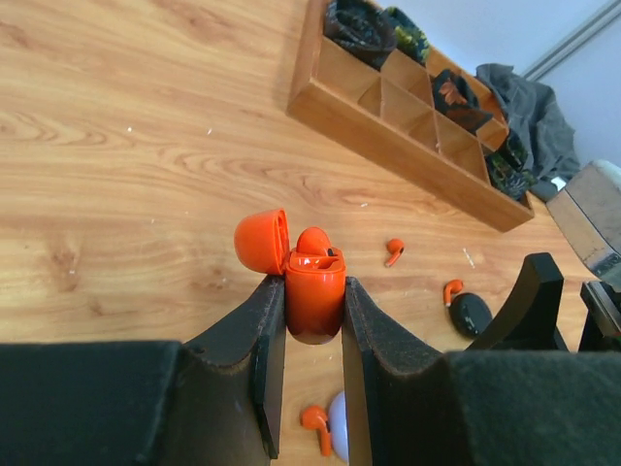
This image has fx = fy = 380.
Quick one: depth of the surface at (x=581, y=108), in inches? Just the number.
30.4
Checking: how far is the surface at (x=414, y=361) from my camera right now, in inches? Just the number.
2.8
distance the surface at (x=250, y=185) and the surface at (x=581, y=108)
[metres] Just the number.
0.783
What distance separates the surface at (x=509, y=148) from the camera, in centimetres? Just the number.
46.3
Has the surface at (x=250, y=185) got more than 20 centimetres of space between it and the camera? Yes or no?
yes
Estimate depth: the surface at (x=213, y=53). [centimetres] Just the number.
37.4
